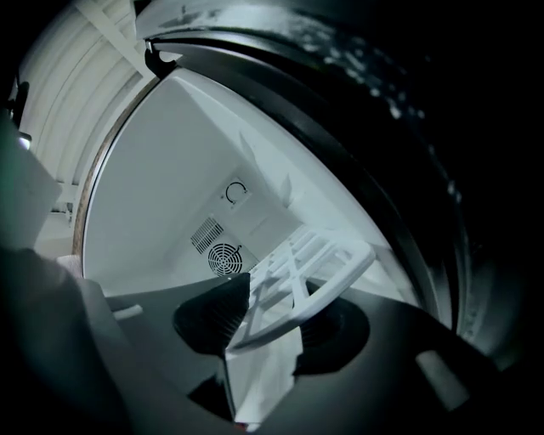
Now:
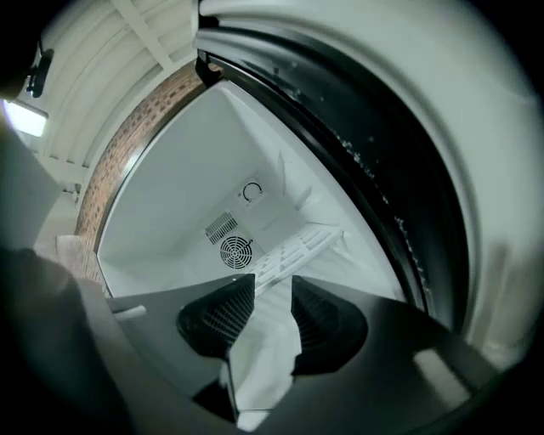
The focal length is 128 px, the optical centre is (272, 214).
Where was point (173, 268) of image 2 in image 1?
[163, 282]
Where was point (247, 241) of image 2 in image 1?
[236, 248]
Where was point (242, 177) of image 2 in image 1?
[223, 177]
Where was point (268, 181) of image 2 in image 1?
[251, 178]
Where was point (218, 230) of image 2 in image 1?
[204, 238]
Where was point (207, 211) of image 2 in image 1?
[191, 219]
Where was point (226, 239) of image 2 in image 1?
[213, 247]
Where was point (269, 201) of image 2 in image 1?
[255, 201]
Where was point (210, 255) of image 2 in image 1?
[198, 265]
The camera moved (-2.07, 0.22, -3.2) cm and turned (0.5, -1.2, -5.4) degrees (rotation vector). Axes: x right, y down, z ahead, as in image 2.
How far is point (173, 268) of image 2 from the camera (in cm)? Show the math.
In image 1: (163, 282)
Lens distortion: too large to triangulate
Estimated depth ≈ 28.8 cm
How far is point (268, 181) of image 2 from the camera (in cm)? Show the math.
In image 1: (251, 178)
Lens distortion: small
Corrected for the turn = (251, 178) rotated by (-0.5, 1.2, 5.4) degrees = (257, 178)
Shift in x = 257 − 268 = -11 px
Pixels from centre = 257 − 272 = -15 px
Depth = (focal length × move right − pixels from centre × move ahead) / shift = (128 × (-2.07) − (-15) × (-3.2)) / (-11) = (-264.96 − 48) / (-11) = -312.96 / (-11) = 28.5 cm
